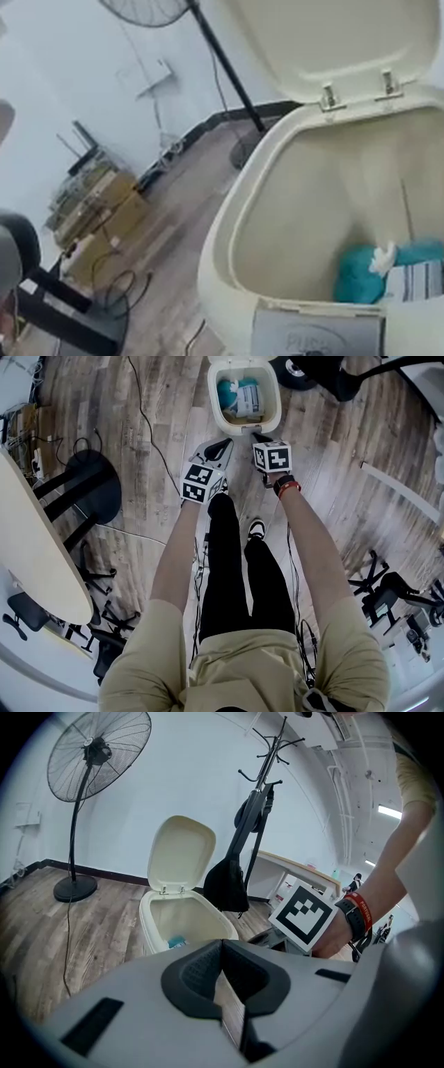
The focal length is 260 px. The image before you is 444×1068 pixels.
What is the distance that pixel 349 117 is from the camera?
10.31 inches

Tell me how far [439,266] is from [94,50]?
210.4 cm

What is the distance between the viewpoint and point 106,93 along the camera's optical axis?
1.813 metres

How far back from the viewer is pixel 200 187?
1438mm

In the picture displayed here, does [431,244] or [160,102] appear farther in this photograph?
[160,102]

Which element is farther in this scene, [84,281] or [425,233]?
[84,281]

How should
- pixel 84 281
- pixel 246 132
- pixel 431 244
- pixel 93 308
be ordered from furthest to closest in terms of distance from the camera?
1. pixel 246 132
2. pixel 84 281
3. pixel 93 308
4. pixel 431 244

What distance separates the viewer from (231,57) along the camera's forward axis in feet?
4.998

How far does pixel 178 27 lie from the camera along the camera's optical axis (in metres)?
1.875

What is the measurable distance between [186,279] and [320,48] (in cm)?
85.5

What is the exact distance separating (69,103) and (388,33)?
1.951 metres

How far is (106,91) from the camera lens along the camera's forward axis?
180.9 cm

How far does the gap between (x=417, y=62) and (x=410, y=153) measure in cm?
11.3

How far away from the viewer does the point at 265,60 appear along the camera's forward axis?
288 millimetres

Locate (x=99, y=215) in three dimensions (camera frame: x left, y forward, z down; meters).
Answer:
(0.738, 1.569, 0.198)

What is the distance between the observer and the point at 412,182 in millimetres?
289

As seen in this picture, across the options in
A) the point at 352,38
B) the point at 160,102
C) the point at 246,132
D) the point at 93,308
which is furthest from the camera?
the point at 160,102

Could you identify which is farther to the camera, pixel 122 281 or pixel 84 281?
pixel 84 281

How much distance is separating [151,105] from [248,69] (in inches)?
31.69

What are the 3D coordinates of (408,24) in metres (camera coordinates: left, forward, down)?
(-0.163, 0.193, -0.156)

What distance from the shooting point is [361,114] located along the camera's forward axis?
25.4 cm

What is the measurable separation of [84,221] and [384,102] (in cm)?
165.4

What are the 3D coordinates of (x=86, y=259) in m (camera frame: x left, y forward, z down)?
(0.768, 1.395, 0.414)
